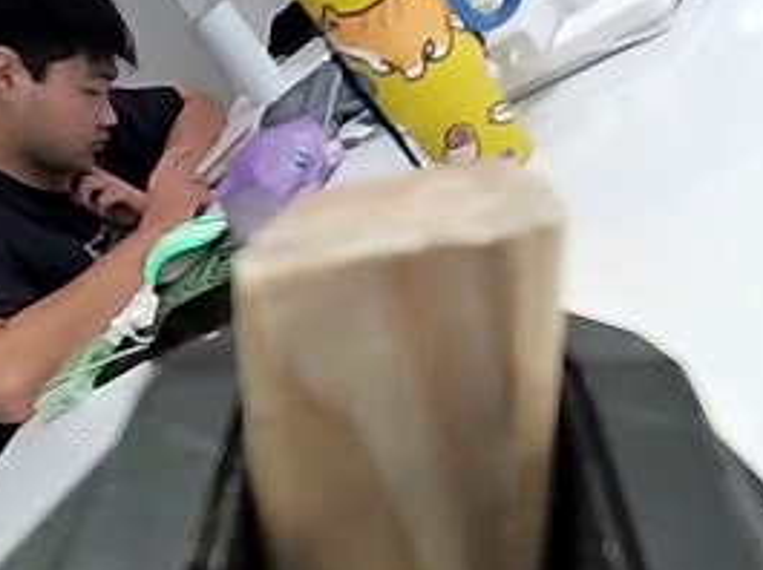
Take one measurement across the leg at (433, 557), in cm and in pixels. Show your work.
True size ~ 2.2 cm
Endpoints: (266, 557), (542, 557)
Size in the image = 542 - 266 = 276 px
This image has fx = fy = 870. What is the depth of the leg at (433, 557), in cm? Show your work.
Distance from the camera = focal length * true size / size in the image = 870 * 2.2 / 276 = 6.9 cm
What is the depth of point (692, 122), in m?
0.52
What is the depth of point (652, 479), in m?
0.06
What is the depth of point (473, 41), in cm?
60.2
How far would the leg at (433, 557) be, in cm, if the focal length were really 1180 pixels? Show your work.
Distance from the camera = focal length * true size / size in the image = 1180 * 2.2 / 276 = 9.4 cm
